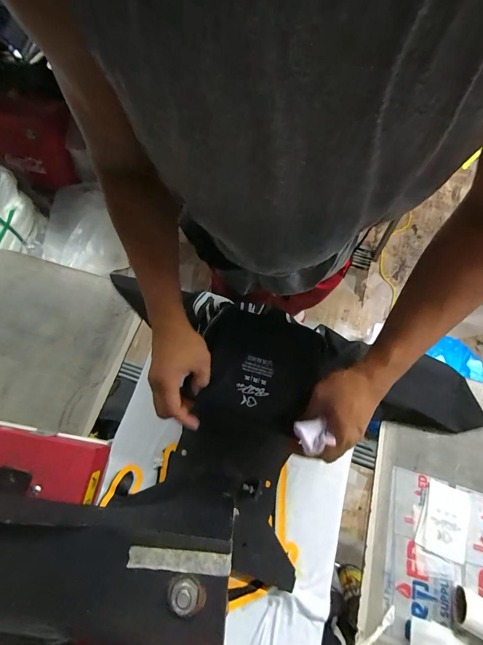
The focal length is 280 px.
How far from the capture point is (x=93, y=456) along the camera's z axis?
0.31 meters

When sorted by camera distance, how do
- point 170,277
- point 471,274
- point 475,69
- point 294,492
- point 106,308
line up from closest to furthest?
point 475,69 → point 471,274 → point 170,277 → point 294,492 → point 106,308

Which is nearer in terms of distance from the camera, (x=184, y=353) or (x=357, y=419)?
(x=357, y=419)

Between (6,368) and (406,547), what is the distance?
0.79m

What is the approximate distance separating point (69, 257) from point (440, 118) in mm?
1500

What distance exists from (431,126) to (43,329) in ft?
2.26

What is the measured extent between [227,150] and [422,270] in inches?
10.65

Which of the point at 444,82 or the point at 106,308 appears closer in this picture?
the point at 444,82

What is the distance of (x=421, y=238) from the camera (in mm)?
1534

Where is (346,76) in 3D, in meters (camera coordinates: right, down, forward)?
(0.068, -0.158, 0.182)

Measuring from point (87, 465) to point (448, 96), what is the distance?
1.456ft

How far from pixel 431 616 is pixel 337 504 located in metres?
0.18

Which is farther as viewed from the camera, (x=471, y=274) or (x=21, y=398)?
(x=21, y=398)

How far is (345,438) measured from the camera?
13.04 inches

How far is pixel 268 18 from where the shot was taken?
16.0cm

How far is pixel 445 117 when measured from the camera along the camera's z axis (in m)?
0.19

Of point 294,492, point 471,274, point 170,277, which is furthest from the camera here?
point 294,492

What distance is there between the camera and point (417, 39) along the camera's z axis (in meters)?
0.16

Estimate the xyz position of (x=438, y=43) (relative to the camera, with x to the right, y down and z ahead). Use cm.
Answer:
(11.0, -15.5, 15.9)

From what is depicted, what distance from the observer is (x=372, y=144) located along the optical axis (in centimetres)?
21.6

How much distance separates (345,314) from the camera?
1.45 meters

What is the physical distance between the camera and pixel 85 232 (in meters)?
1.36

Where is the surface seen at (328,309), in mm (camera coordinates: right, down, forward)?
(451, -67, 1461)
